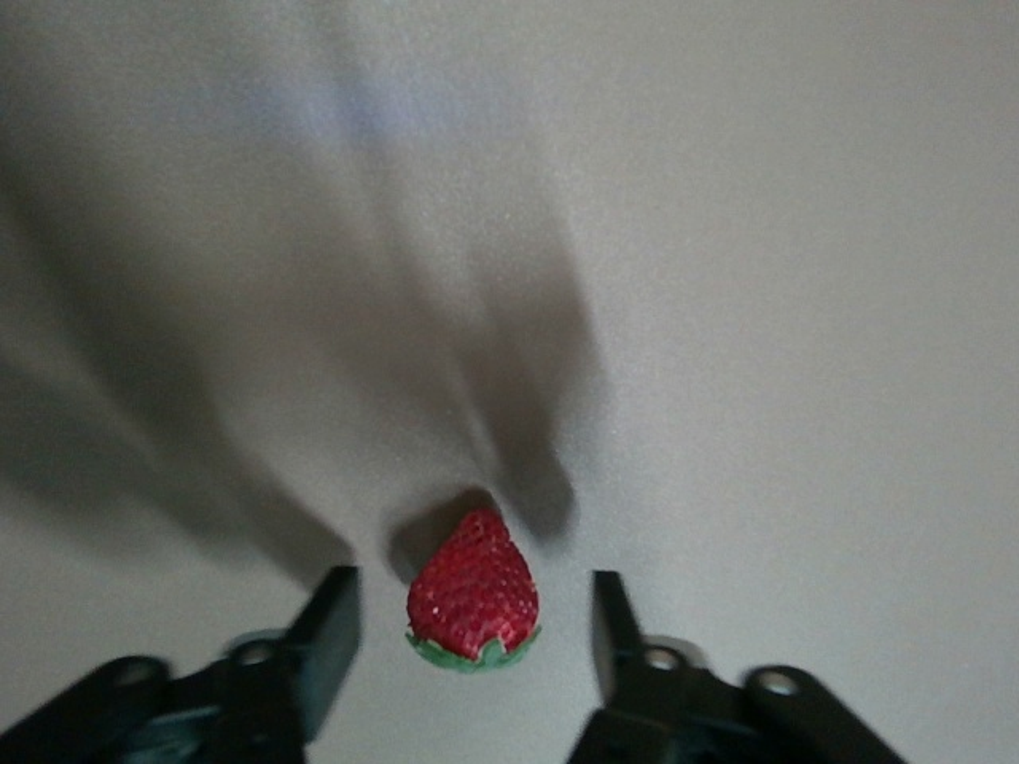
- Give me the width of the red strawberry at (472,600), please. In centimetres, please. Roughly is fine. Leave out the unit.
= 3
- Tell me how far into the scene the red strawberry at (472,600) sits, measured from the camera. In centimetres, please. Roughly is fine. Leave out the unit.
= 14
